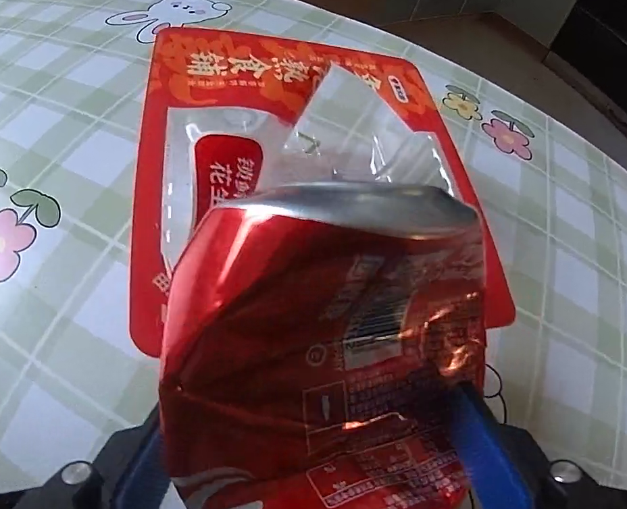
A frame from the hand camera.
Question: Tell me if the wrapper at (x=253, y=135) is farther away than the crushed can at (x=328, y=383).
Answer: yes

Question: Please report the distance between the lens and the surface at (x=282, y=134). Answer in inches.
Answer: roughly 6 inches

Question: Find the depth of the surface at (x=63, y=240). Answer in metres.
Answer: roughly 0.16 metres

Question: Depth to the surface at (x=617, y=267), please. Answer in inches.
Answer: roughly 9 inches

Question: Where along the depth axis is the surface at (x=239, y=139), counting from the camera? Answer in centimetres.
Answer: roughly 14 centimetres

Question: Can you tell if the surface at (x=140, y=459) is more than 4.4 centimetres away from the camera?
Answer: yes

